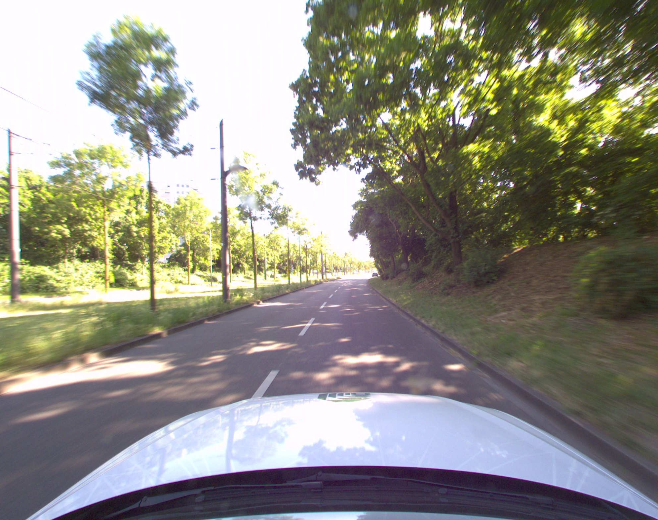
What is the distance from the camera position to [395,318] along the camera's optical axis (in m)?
10.5

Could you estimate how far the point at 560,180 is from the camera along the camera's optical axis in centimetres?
1020

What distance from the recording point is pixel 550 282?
7664 millimetres

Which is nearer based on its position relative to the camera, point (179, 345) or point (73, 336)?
point (73, 336)

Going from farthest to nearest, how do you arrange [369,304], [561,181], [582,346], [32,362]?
[369,304], [561,181], [32,362], [582,346]

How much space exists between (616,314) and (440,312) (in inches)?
176

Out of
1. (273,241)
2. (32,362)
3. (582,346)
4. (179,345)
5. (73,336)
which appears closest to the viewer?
(582,346)

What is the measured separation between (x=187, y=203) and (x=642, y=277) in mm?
30704

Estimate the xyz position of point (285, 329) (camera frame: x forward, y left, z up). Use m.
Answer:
(8.76, 1.17, -1.89)

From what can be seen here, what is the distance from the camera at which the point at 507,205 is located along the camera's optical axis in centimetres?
1508

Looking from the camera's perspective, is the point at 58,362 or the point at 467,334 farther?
the point at 467,334

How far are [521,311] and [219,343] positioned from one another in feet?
22.4

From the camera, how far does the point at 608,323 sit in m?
4.81

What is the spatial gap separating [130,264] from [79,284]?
522 inches

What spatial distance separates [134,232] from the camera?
39265mm

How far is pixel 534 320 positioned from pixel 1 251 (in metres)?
38.8

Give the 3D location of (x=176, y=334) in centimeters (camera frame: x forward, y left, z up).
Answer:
(825, 386, -187)

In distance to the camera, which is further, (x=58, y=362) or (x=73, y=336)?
(x=73, y=336)

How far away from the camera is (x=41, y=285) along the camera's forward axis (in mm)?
26313

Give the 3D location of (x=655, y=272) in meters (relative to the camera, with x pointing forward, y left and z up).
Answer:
(4.52, -4.80, -0.19)

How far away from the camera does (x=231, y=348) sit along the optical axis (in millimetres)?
6563

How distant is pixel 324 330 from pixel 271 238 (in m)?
53.6

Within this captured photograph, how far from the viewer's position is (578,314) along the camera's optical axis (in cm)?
552
